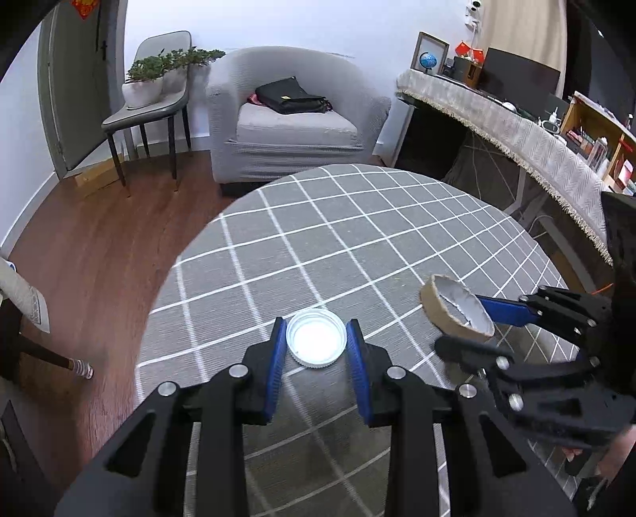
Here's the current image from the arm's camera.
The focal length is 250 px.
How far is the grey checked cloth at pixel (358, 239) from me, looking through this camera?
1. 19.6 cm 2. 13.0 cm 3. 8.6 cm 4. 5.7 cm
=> 1
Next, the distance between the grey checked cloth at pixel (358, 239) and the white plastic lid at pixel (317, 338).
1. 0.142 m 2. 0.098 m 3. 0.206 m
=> 2
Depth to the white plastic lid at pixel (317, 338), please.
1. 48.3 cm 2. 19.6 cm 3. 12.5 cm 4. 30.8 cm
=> 3
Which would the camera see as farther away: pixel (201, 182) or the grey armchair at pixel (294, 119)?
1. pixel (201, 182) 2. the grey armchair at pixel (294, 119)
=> 1
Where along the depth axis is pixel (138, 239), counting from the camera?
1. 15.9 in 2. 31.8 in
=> 2
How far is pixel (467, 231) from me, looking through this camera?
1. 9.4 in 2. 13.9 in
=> 1
